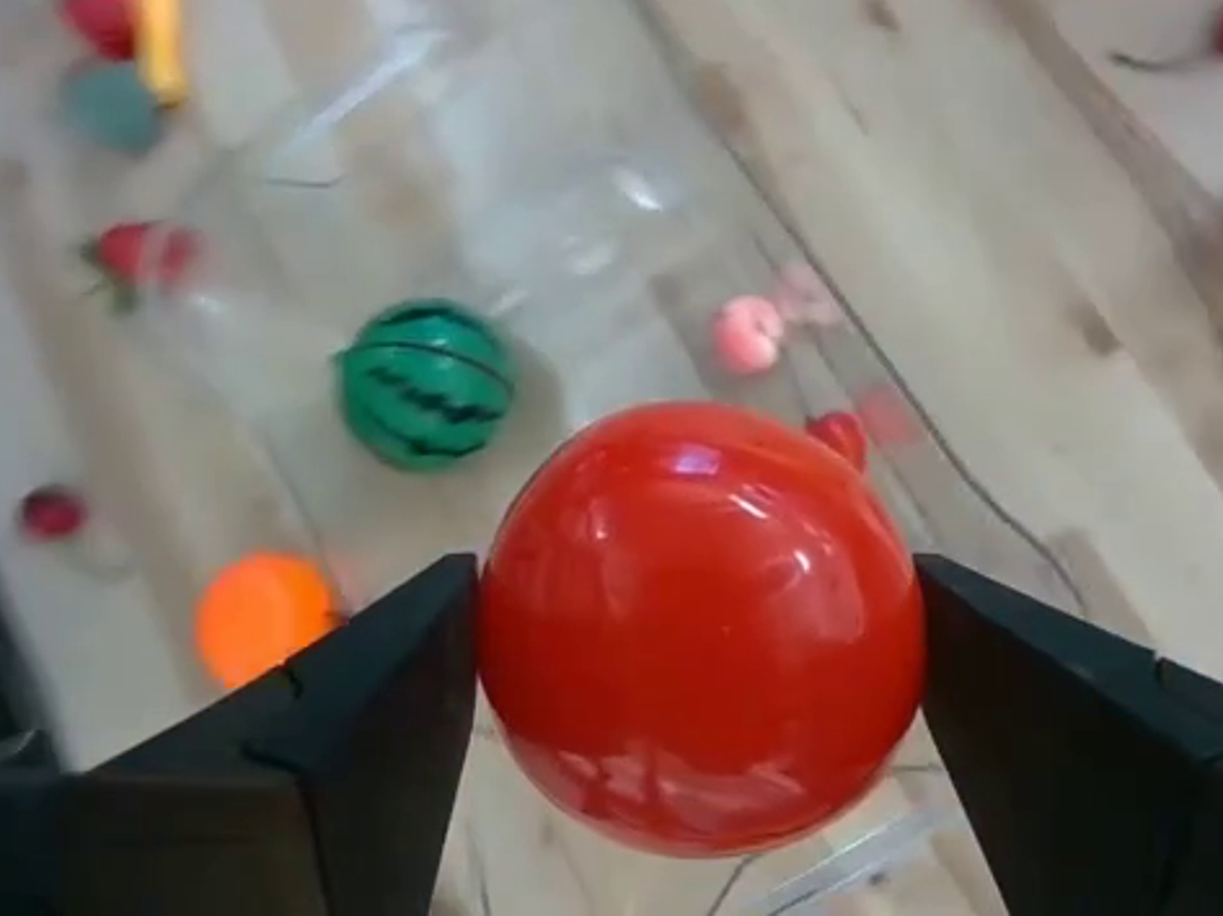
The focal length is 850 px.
If you're looking at the small strawberry near <117, 247> in the image and want to look at the glossy red tomato near <704, 630> next, which way do you shift your gaze, right or left? right
In the camera image, which way should you move to go from the glossy red tomato near <704, 630> toward the small strawberry near <117, 247>, left or right? left
Does the small strawberry near <117, 247> fall short of being as close to the camera as the glossy red tomato near <704, 630>? yes
